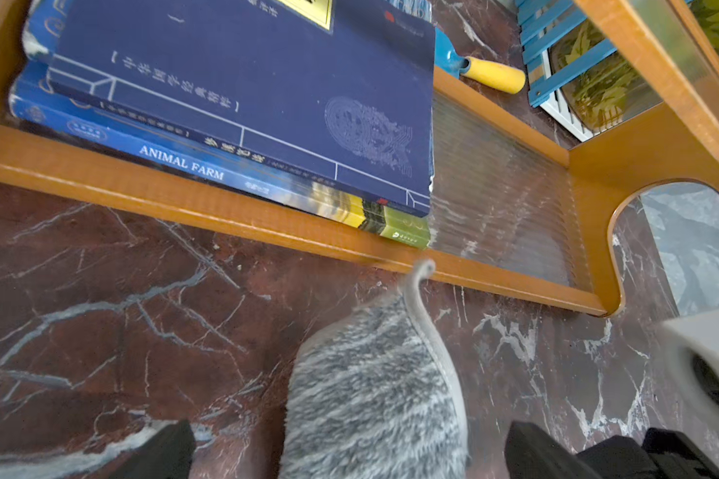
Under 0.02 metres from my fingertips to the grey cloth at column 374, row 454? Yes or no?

No.

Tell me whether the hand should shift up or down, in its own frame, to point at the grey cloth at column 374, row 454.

Down.

